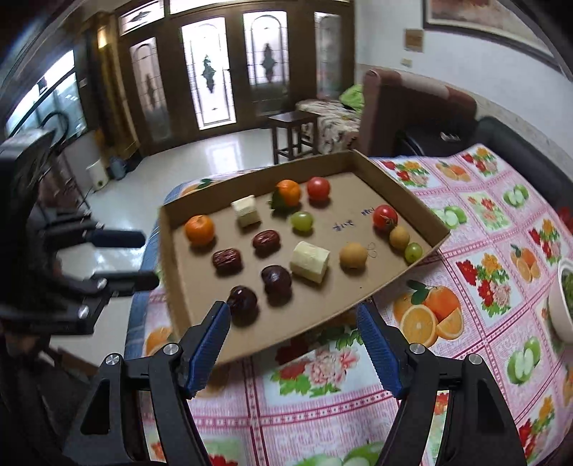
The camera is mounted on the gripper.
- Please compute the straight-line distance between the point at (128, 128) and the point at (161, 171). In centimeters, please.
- 102 cm
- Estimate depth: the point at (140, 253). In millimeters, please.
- 1334 mm
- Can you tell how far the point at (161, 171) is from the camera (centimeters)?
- 219 cm
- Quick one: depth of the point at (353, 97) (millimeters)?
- 2008 mm
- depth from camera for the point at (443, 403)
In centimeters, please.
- 13 cm
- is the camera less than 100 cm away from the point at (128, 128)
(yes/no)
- No
